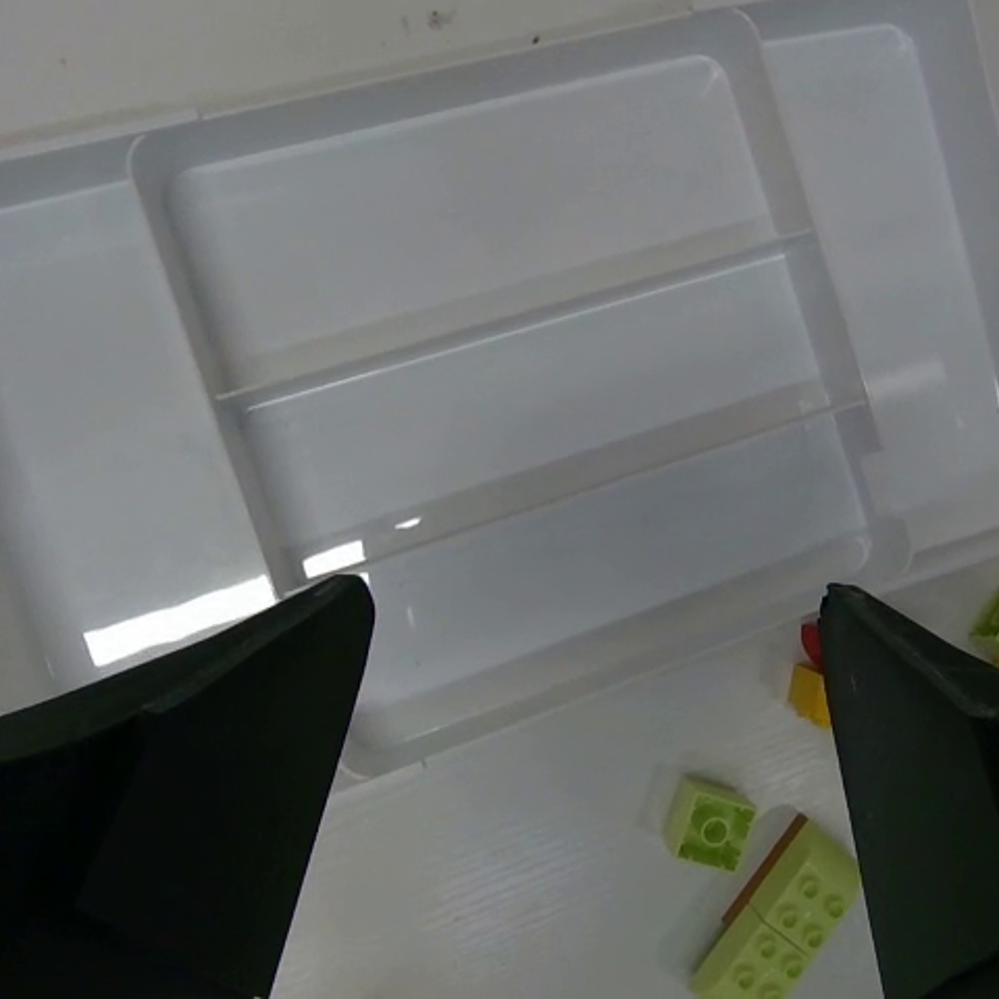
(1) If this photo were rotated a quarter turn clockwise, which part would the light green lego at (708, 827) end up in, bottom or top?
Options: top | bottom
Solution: bottom
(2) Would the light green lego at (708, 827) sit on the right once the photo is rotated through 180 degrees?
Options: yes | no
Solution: no
